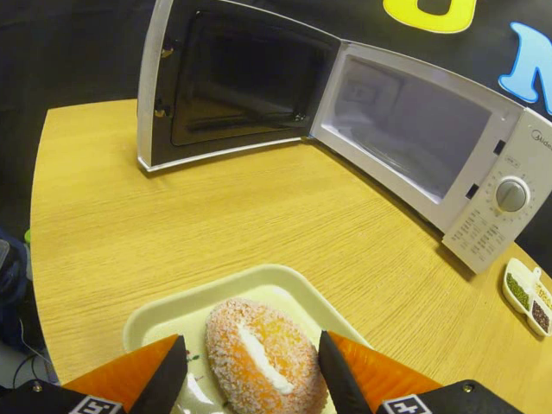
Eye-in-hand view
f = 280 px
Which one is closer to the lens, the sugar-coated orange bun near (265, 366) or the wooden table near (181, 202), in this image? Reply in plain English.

Looks like the sugar-coated orange bun.

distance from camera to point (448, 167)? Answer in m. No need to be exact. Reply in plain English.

Roughly 0.36 metres.

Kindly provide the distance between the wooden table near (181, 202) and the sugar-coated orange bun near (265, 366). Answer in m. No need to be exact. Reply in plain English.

Looks like 0.21 metres.

